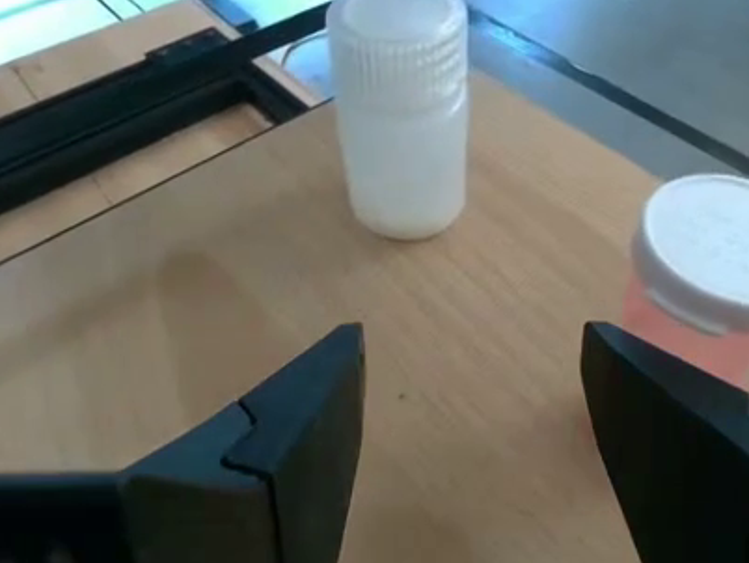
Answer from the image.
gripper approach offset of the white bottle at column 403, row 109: 4.8 centimeters
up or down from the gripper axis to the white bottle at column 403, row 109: up
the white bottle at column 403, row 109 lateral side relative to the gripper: left
